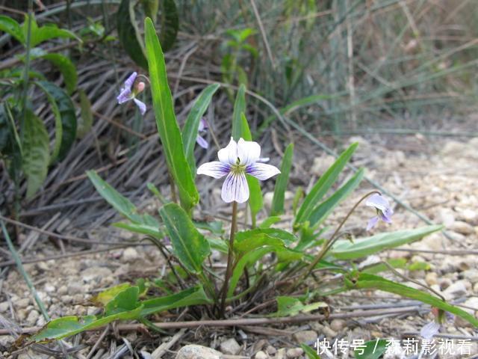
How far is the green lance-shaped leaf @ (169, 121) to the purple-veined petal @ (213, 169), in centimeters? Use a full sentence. A string stretched from the green lance-shaped leaf @ (169, 121) to the purple-veined petal @ (213, 169) would measure 2.6cm.
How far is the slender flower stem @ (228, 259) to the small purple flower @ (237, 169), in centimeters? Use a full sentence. A string stretched from the slender flower stem @ (228, 259) to the small purple flower @ (237, 169) would measure 2.9cm.
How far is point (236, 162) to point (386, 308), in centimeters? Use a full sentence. A string stretched from point (236, 162) to point (386, 308) would measure 8.0cm.
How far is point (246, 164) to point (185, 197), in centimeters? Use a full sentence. A string stretched from point (246, 164) to point (185, 197) would measure 2.6cm.
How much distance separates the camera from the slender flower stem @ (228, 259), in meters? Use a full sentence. Relative to the camera, the slender flower stem @ (228, 259) sits at a depth of 0.213m.
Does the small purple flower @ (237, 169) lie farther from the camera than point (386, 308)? No.
